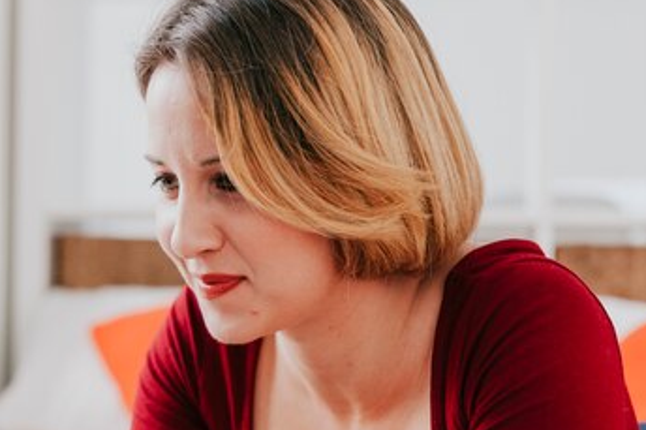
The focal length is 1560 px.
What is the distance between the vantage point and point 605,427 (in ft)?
3.43

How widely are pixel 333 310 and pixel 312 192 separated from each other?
0.15 meters

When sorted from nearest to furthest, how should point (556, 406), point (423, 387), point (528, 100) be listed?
point (556, 406) < point (423, 387) < point (528, 100)

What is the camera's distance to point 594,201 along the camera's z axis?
109 inches

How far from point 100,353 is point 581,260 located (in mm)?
852

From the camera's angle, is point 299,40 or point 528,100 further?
point 528,100

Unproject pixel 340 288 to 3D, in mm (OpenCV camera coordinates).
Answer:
(14, 56, 1197)

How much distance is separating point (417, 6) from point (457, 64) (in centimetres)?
15

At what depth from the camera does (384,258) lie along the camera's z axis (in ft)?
3.84

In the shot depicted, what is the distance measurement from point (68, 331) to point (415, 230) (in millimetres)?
1616

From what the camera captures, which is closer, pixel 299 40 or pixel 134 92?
pixel 299 40

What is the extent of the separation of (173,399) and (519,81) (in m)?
1.60

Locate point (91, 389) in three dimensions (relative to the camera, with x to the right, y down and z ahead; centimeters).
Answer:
(-39, 29, 258)

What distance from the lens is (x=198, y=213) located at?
110 cm

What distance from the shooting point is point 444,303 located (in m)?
1.19

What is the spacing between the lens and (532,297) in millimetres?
1105

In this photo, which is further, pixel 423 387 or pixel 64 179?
pixel 64 179

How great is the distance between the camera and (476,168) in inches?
48.3

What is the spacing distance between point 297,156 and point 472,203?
0.19 metres

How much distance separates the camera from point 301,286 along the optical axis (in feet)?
3.75

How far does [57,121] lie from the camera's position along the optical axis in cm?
284

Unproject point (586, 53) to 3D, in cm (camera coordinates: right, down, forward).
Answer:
(46, -28, 280)

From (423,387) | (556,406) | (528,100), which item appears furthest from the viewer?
(528,100)
